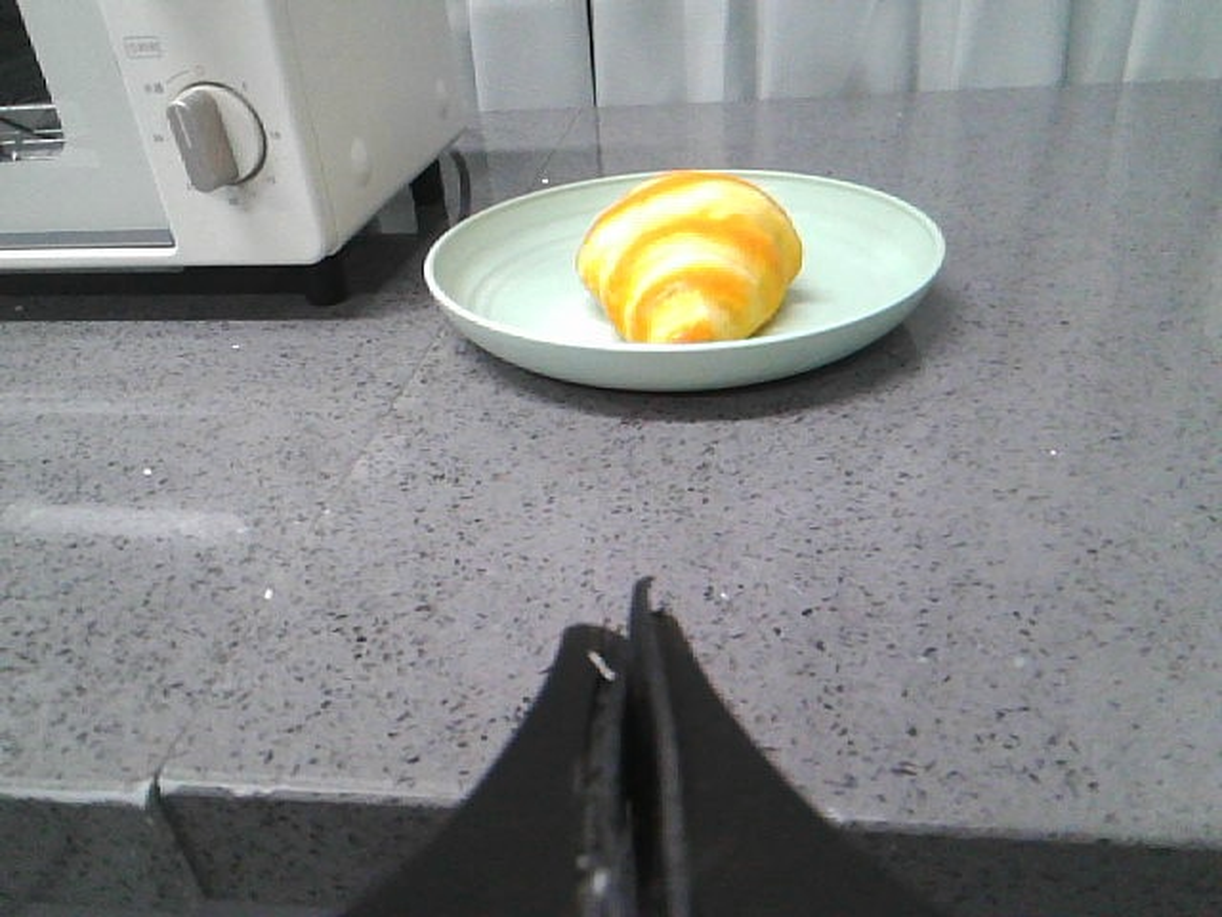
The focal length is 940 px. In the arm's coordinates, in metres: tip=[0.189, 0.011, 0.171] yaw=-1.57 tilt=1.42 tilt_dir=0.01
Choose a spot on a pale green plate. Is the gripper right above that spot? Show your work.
Pale green plate: pixel (499, 272)
Spot straight below the gripper: below the picture
Gap right in the picture ≈ -0.053 m
Gap up in the picture ≈ 0.295 m
Picture right, in the arm's axes = (cos(yaw), sin(yaw)) = (cos(-1.57), sin(-1.57)) = (0.001, -1.000)
Picture up, in the arm's axes = (-sin(yaw), cos(yaw)) = (1.000, 0.001)
Move = gap right × picture right + gap up × picture up = -0.053 × (0.001, -1.000) + 0.295 × (1.000, 0.001) = (0.295, 0.053) m
Target = tip + move = (0.189, 0.011) + (0.295, 0.053) = (0.484, 0.064) m
Distance to move = √(0.295² + 0.053²) = 0.300 m
Lined up (within 0.02 m)? 0.300 ≥ 0.02, so no
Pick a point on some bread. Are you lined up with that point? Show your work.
Bread: pixel (694, 258)
Spot straight below the gripper: below the picture
Gap right in the picture ≈ 0.025 m
Gap up in the picture ≈ 0.221 m
Picture right, in the arm's axes = (cos(yaw), sin(yaw)) = (cos(-1.57), sin(-1.57)) = (0.001, -1.000)
Picture up, in the arm's axes = (-sin(yaw), cos(yaw)) = (1.000, 0.001)
Move = gap right × picture right + gap up × picture up = 0.025 × (0.001, -1.000) + 0.221 × (1.000, 0.001) = (0.221, -0.025) m
Target = tip + move = (0.189, 0.011) + (0.221, -0.025) = (0.410, -0.014) m
Distance to move = √(0.221² + (-0.025)²) = 0.222 m
Lined up (within 0.02 m)? 0.222 ≥ 0.02, so no
